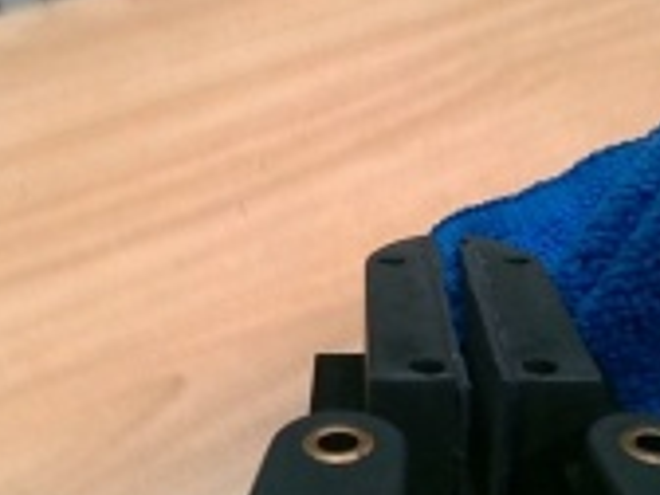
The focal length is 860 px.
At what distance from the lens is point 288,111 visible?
267 mm

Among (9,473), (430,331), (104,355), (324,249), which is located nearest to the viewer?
(430,331)

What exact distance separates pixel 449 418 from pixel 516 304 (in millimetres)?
18

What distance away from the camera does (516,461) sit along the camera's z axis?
3.05 inches

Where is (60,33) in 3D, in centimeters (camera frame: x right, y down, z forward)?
(-9.2, -7.3, 29.6)

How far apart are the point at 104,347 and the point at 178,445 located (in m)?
0.034

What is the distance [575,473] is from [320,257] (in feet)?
0.506

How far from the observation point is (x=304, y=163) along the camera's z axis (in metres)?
0.251

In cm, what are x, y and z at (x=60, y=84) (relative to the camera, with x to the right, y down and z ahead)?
(-8.6, -5.2, 27.7)

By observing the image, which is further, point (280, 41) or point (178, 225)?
point (280, 41)

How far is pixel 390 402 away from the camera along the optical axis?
0.078 meters

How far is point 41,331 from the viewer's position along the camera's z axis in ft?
0.686

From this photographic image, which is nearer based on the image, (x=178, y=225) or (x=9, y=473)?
(x=9, y=473)

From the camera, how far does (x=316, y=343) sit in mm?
206

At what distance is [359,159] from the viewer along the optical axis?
25.3cm

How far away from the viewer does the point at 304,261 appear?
0.225 meters

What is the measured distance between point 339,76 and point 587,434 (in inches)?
8.71

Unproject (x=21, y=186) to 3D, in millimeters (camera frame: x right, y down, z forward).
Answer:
(-87, -17, 244)

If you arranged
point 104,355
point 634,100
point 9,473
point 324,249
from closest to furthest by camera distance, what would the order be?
point 9,473
point 104,355
point 324,249
point 634,100

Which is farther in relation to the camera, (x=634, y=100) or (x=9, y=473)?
(x=634, y=100)

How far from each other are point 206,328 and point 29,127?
97 millimetres

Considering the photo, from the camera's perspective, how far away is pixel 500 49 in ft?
0.957

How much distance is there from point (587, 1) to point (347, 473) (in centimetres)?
28.5
